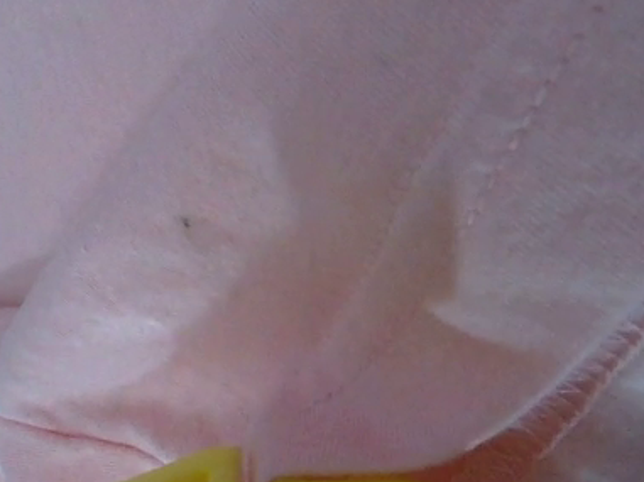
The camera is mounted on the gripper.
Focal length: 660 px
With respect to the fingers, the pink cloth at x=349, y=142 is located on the right.
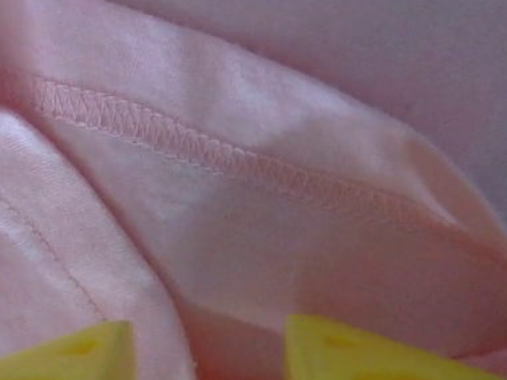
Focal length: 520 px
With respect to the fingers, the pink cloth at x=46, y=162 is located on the left.
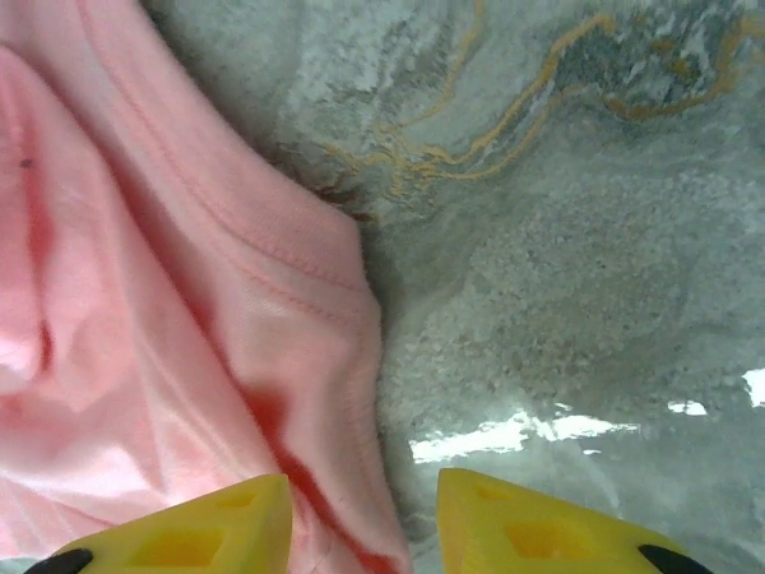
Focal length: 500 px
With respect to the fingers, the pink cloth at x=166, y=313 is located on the left.
